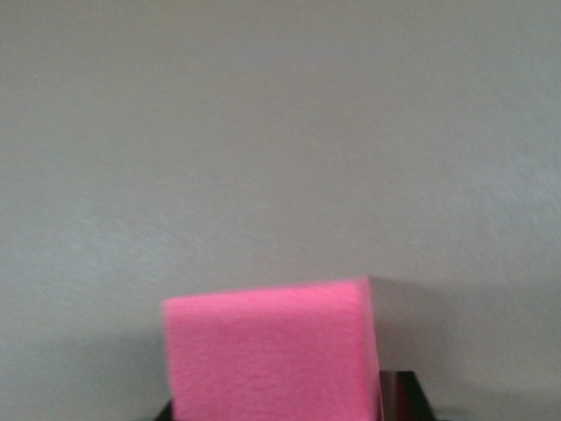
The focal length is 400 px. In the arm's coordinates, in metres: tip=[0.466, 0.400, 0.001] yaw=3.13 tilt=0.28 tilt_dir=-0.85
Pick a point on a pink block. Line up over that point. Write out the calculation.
Pink block: pixel (273, 368)
Going straight down, the gripper lands at: (303, 383)
Error right in the image ≈ 0.002 m
Error up in the image ≈ 0.016 m
Image right, in the arm's axes = (cos(yaw), sin(yaw)) = (cos(3.13), sin(3.13)) = (-1.000, 0.012)
Image up, in the arm's axes = (-sin(yaw), cos(yaw)) = (-0.012, -1.000)
Move = error right × image right + error up × image up = 0.002 × (-1.000, 0.012) + 0.016 × (-0.012, -1.000) = (-0.002, -0.016) m
New position = tip + move = (0.466, 0.400) + (-0.002, -0.016) = (0.464, 0.384) m
Distance to move = √((-0.002)² + (-0.016)²) = 0.016 m
Lined up before the move (within 0.02 m)? 0.016 < 0.02, so yes
